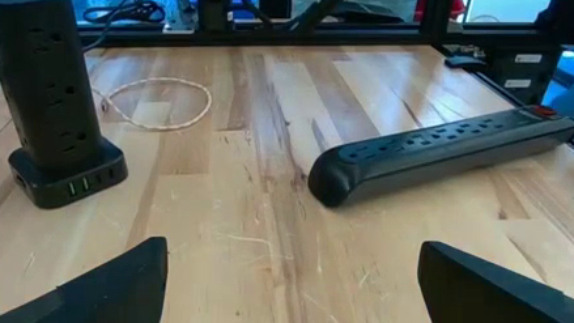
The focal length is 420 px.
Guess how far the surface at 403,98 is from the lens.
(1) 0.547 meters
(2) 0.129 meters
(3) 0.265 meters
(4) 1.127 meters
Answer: 1
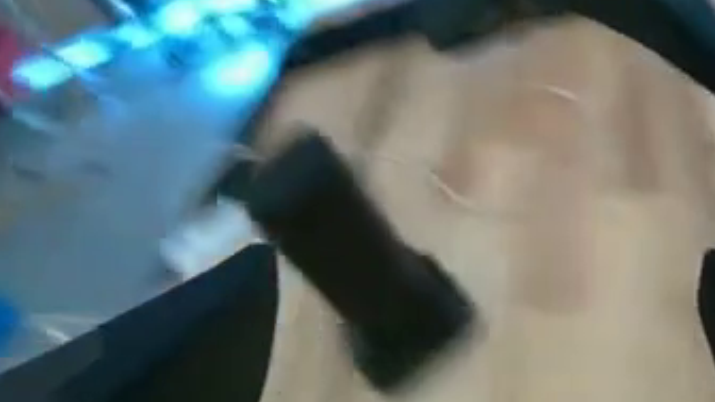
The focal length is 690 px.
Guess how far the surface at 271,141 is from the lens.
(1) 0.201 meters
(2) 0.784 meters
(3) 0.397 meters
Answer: 2
